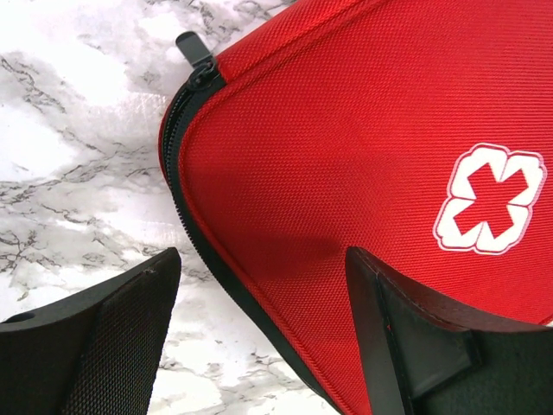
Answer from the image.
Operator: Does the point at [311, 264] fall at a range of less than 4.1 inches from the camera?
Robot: no
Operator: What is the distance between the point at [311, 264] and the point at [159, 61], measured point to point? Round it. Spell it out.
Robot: six inches
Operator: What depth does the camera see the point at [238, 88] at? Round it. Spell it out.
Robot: five inches
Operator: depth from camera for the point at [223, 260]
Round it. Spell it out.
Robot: six inches
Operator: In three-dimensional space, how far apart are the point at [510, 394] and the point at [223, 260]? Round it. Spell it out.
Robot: five inches
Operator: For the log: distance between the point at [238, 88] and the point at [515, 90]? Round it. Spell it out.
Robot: five inches
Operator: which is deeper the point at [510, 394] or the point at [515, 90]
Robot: the point at [515, 90]
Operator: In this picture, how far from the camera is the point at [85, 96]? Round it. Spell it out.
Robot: eight inches
